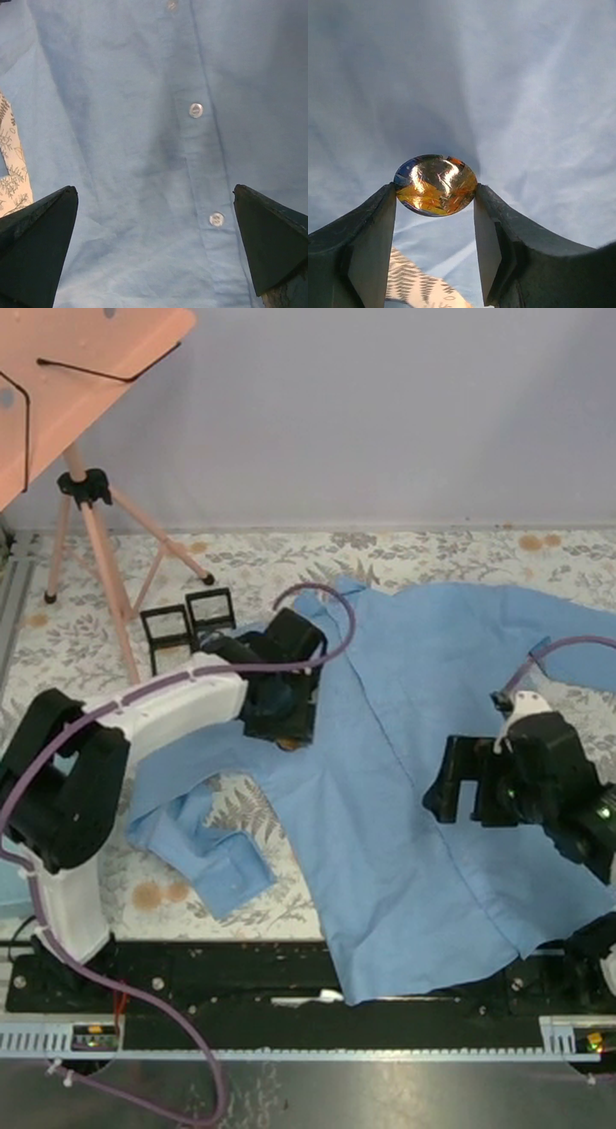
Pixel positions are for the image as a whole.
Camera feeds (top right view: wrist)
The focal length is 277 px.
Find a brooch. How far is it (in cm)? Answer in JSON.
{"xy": [435, 180], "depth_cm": 13.8}
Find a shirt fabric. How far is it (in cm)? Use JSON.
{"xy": [528, 96], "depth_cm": 16.1}
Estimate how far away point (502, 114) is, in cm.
16.4
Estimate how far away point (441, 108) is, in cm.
16.3
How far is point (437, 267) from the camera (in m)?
0.211
